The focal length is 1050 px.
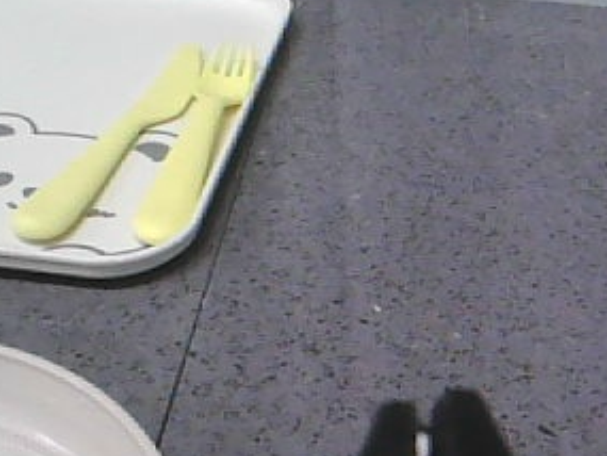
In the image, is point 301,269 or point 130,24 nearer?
point 301,269

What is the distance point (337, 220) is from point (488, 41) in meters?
0.200

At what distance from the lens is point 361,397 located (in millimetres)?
356

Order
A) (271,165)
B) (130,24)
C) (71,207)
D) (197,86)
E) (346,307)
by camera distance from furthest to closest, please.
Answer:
(130,24) → (197,86) → (271,165) → (71,207) → (346,307)

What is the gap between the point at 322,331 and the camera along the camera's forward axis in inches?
15.05

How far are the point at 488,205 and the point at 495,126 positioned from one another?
7.0 cm

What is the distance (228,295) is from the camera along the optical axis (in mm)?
398

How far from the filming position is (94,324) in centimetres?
38.4

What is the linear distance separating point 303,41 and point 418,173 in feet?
0.456

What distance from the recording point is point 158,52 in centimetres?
54.6

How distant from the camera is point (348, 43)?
572 millimetres

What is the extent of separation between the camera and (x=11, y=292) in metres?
0.397

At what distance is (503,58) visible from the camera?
22.30 inches

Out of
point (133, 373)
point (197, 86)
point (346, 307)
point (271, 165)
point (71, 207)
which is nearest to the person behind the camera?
point (133, 373)

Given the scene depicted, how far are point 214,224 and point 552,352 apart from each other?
0.147 m

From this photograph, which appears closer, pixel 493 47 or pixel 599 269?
pixel 599 269

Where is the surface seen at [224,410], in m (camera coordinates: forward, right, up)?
(0.352, -0.025, -0.059)

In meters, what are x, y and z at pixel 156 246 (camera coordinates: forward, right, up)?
(0.395, -0.054, -0.006)

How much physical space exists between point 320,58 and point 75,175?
6.58 inches

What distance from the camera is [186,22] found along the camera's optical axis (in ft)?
1.894

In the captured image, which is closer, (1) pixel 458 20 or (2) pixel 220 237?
(2) pixel 220 237

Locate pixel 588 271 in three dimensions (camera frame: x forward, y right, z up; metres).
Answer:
(0.413, 0.115, -0.018)

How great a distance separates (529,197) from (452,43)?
0.152m
